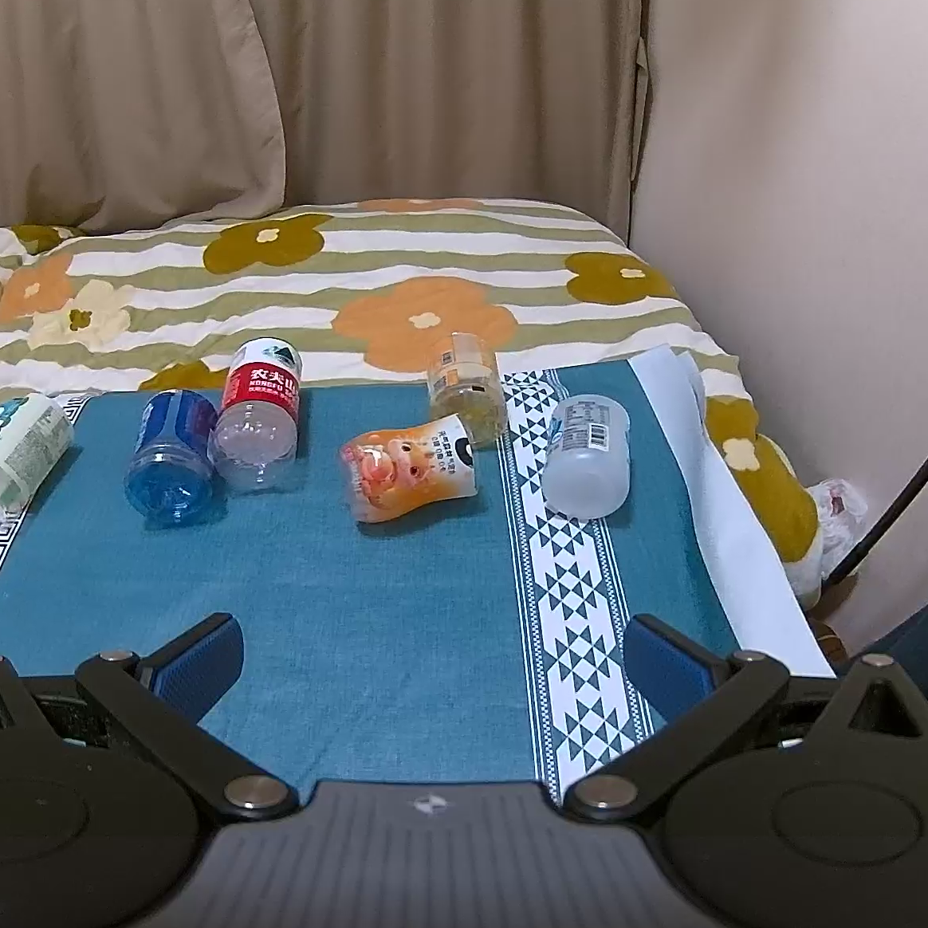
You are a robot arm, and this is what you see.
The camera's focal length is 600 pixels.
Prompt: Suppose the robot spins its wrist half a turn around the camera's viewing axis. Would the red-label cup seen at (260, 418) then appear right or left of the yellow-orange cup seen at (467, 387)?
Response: right

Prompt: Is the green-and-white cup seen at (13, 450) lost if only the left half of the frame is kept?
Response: no

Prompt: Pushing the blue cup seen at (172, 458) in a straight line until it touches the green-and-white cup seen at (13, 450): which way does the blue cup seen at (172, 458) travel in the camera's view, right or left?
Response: left

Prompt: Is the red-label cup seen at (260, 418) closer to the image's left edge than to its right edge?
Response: yes

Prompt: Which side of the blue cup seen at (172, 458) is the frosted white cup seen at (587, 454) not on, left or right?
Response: left

